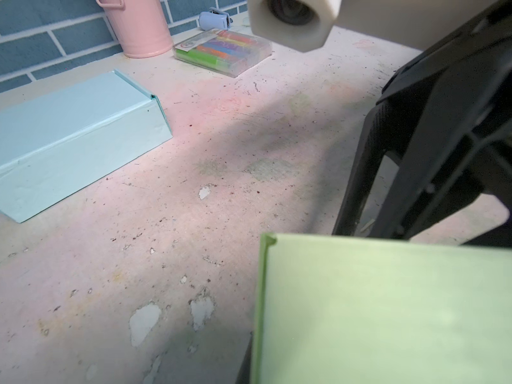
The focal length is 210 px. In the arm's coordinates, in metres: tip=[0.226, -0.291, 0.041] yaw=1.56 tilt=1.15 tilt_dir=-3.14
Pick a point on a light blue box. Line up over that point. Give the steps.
Light blue box: at (51, 144)
Going straight down, the gripper lands at: (269, 349)
Error right in the picture ≈ -0.175 m
Error up in the picture ≈ 0.131 m
Picture right, in the arm's axes = (cos(yaw), sin(yaw)) = (cos(1.56), sin(1.56)) = (0.011, 1.000)
Picture up, in the arm's axes = (-sin(yaw), cos(yaw)) = (-1.000, 0.011)
Move = error right × picture right + error up × picture up = -0.175 × (0.011, 1.000) + 0.131 × (-1.000, 0.011) = (-0.133, -0.174) m
New position = tip + move = (0.226, -0.291) + (-0.133, -0.174) = (0.093, -0.465) m
Distance to move = √((-0.133)² + (-0.174)²) = 0.219 m
Lined up already (within 0.02 m)? 0.219 ≥ 0.02, so no
